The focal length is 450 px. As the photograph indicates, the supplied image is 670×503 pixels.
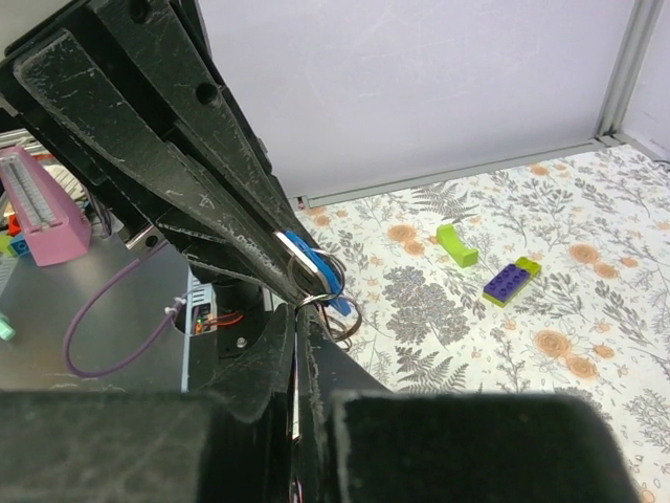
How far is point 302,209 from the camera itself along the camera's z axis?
860mm

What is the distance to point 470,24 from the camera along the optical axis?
0.79 meters

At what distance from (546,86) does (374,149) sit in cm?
34.4

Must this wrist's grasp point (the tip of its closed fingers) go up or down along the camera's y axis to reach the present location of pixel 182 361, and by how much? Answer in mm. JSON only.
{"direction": "down", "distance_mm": 129}

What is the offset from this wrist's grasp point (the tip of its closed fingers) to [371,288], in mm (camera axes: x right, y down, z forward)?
(64, 35, 524)

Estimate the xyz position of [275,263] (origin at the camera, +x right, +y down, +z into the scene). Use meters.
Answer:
(-0.021, 0.004, 0.154)

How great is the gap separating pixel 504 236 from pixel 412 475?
0.75 m

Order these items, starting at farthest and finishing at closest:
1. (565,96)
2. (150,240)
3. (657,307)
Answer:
1. (565,96)
2. (657,307)
3. (150,240)

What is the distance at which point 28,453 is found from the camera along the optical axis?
0.095 ft

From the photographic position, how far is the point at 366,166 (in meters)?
0.93

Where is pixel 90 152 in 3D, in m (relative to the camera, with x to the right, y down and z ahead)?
(-0.088, -0.036, 0.156)

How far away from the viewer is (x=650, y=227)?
2.355 feet

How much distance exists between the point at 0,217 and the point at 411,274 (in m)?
0.88

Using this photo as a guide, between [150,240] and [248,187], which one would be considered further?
[150,240]

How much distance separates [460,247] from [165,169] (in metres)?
0.61

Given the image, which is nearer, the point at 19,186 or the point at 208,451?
the point at 208,451

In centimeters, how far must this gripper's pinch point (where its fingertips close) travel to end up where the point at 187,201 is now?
5.3

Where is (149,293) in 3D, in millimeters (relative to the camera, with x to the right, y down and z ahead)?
(-299, 68, 703)

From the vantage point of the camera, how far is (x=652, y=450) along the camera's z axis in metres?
0.48

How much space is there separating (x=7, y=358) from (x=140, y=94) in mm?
671

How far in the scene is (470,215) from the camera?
30.57 inches

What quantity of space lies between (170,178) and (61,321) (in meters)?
0.66

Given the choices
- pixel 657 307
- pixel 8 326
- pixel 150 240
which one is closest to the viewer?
pixel 150 240

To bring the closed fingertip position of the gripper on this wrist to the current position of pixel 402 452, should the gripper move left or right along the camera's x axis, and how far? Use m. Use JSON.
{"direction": "right", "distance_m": 0.017}

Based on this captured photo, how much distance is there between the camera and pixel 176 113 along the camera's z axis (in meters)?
0.15

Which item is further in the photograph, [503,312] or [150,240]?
[503,312]

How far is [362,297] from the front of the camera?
0.66 meters
